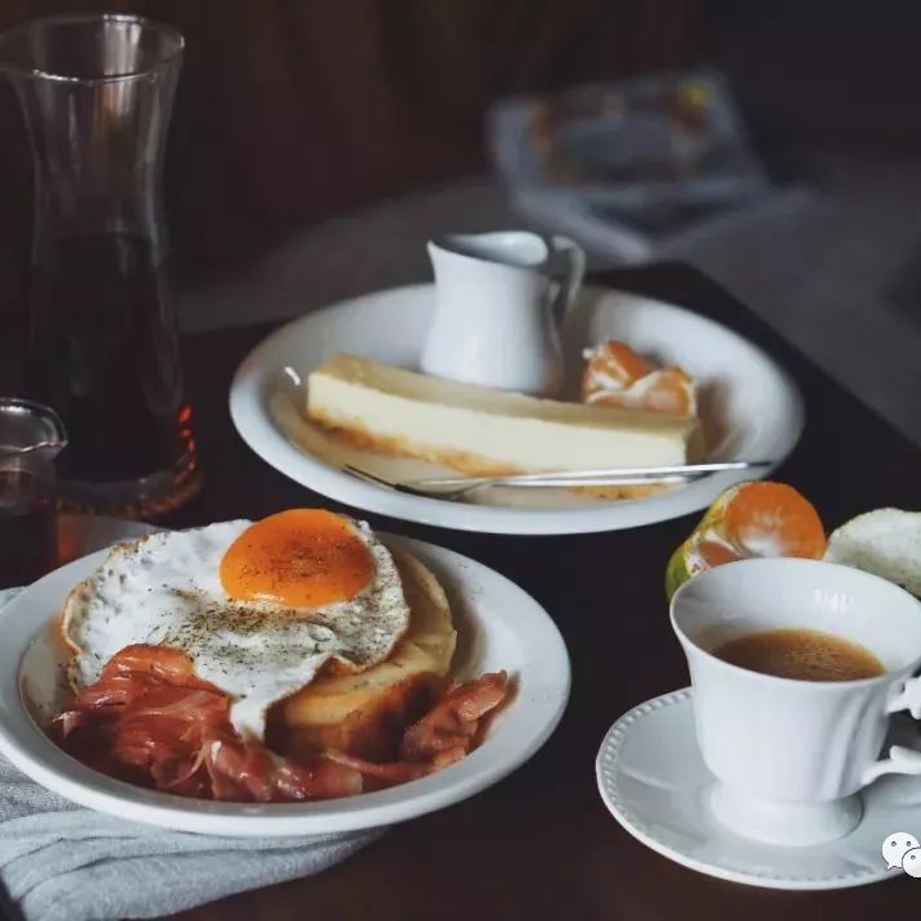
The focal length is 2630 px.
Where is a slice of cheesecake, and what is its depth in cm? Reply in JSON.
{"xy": [488, 423], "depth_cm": 114.6}
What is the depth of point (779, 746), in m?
0.870
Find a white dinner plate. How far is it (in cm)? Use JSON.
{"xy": [483, 646], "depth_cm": 97.6}
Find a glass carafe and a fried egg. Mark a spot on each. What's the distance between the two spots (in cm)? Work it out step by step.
Glass carafe: pixel (102, 257), depth ~ 109.3 cm
Fried egg: pixel (244, 606), depth ~ 95.9 cm
Offset across the image ~ 15.3 cm
Depth offset = 109.3 - 95.9 = 13.4 cm
Distance = sqrt(offset across the image**2 + depth offset**2) = sqrt(15.3**2 + 13.4**2) = 20.3 cm
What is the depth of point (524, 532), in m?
1.048
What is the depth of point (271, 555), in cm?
97.0
